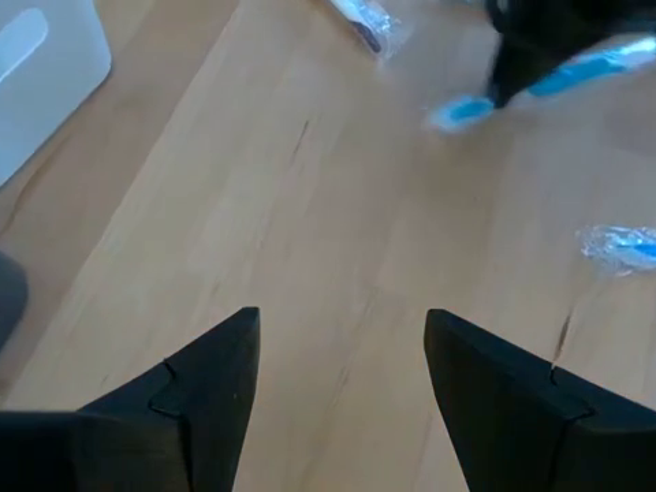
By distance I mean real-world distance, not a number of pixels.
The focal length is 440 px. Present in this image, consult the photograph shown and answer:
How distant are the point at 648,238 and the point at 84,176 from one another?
310 mm

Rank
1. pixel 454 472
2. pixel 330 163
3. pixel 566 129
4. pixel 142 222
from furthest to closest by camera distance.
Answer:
1. pixel 566 129
2. pixel 330 163
3. pixel 142 222
4. pixel 454 472

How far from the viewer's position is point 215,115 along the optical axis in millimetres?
252

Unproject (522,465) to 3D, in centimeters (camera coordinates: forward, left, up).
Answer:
(6.9, -3.0, -3.4)

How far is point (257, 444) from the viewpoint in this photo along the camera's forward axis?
19.7 centimetres

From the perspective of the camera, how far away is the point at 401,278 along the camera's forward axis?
230 millimetres

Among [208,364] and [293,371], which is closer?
[208,364]

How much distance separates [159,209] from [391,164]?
5.11 inches

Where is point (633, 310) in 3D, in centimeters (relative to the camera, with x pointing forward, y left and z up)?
(23.7, -15.8, -3.4)

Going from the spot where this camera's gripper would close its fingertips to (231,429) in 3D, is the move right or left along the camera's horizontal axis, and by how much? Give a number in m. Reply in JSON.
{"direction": "left", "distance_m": 0.021}

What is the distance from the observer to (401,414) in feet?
0.683

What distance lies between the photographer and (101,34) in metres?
0.233

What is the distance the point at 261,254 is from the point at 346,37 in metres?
0.152

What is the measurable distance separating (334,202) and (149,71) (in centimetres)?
13.7

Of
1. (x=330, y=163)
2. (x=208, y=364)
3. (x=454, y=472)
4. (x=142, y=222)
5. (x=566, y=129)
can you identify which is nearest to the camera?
(x=208, y=364)

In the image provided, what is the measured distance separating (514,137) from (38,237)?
0.269 m

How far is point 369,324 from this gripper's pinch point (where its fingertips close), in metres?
0.114

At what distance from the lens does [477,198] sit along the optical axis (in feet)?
0.820

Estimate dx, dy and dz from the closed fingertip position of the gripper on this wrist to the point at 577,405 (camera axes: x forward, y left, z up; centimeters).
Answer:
(-4.6, -3.2, -0.2)

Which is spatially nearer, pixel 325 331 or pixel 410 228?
pixel 325 331

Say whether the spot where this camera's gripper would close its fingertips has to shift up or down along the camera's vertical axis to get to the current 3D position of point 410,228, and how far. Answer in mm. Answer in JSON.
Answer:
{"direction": "up", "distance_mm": 29}

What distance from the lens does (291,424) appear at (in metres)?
0.202

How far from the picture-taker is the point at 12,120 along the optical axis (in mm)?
208

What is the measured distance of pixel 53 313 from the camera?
0.678 ft

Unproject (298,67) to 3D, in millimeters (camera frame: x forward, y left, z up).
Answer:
(268, 18, 108)

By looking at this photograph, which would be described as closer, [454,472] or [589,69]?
[454,472]
